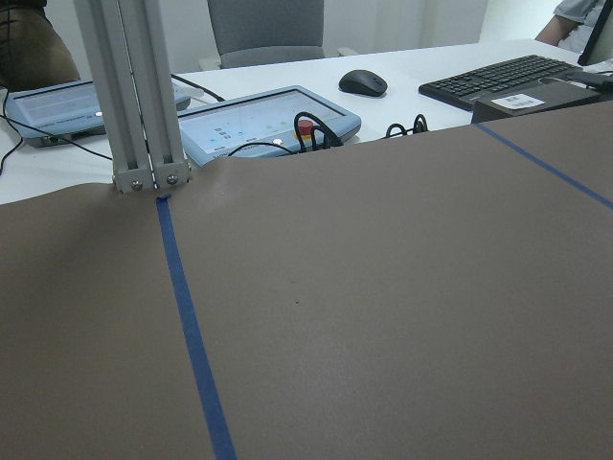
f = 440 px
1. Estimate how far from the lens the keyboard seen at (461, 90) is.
I'd estimate 90.7 centimetres.
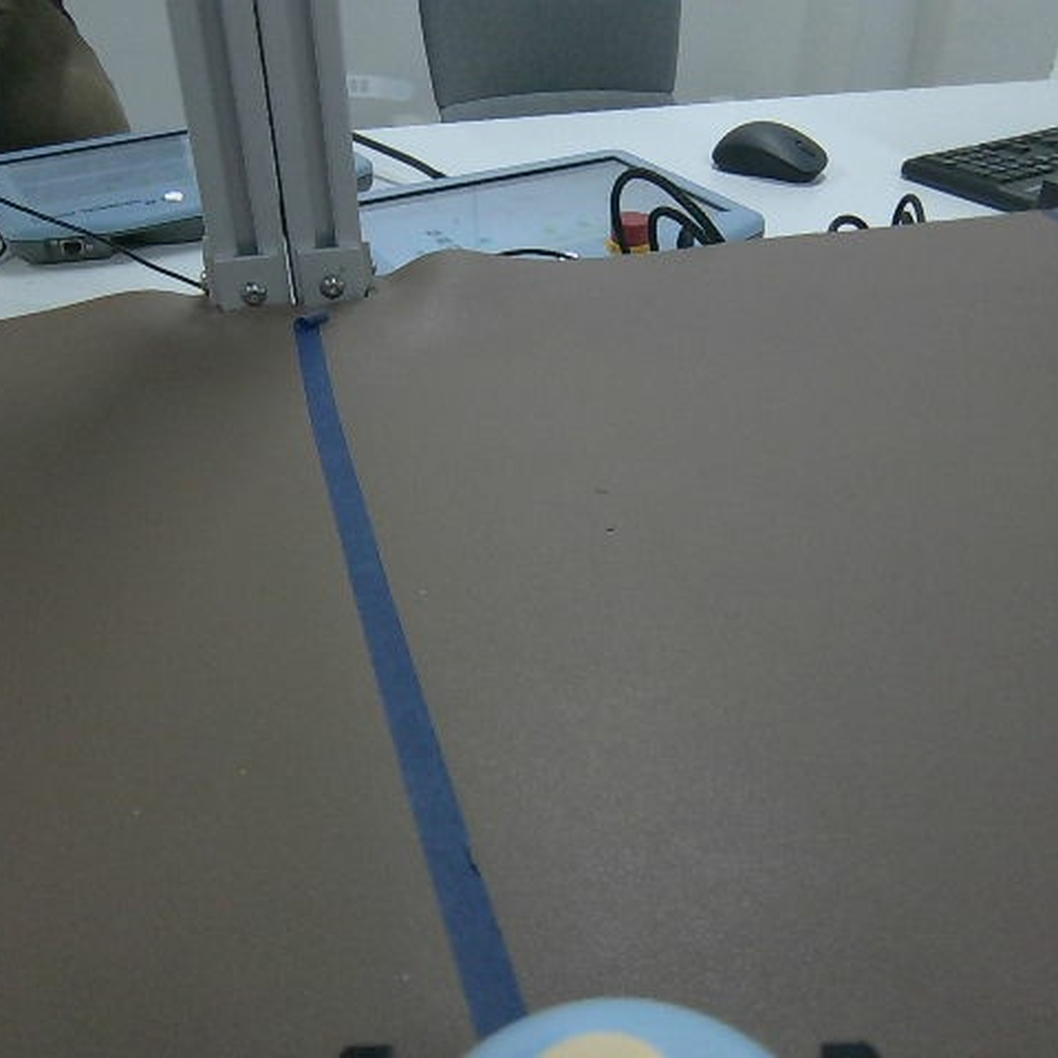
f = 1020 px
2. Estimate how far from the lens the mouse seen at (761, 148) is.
I'd estimate 91.6 centimetres.
